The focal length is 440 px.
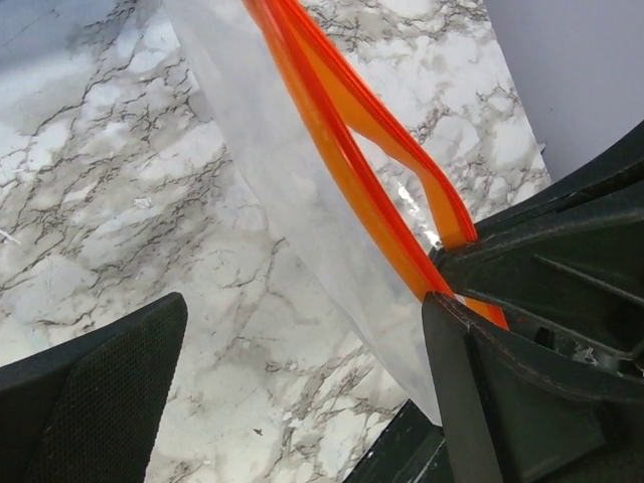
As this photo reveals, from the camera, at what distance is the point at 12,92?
0.25 meters

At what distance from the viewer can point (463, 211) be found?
154 millimetres

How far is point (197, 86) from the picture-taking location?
315 millimetres

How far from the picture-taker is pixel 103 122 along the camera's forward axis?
27.6cm

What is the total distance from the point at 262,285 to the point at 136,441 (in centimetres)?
22.5

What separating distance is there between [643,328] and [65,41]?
1.091 ft

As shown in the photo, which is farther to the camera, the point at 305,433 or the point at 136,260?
the point at 305,433

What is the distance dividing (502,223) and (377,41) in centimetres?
33.1

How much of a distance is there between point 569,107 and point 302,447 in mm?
543

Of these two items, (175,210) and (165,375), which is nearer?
(165,375)

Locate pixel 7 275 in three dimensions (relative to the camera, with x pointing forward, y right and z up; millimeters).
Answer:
(241, -175, -19)

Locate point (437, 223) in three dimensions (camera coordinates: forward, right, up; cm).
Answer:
(15.8, 4.2, 0.6)

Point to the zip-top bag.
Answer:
[297,201]

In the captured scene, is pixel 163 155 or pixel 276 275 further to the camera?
pixel 276 275

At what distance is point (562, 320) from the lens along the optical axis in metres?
0.16

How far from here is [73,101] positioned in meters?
0.27

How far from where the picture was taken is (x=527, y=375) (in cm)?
7.7

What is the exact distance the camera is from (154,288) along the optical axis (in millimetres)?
286
